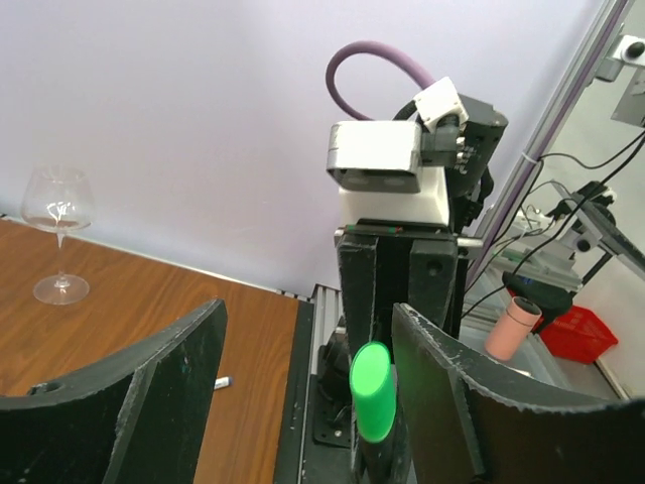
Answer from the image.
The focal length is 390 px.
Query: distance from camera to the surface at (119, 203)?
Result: about 82.6 centimeters
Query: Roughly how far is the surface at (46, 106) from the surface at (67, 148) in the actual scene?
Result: about 8.1 centimeters
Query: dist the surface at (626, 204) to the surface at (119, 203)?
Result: about 269.9 centimeters
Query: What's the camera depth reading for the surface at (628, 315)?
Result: about 237.4 centimeters
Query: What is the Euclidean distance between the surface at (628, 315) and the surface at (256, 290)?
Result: about 253.4 centimeters
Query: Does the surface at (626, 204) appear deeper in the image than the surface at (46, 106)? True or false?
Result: true
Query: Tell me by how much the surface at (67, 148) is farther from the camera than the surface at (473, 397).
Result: about 70.2 centimeters
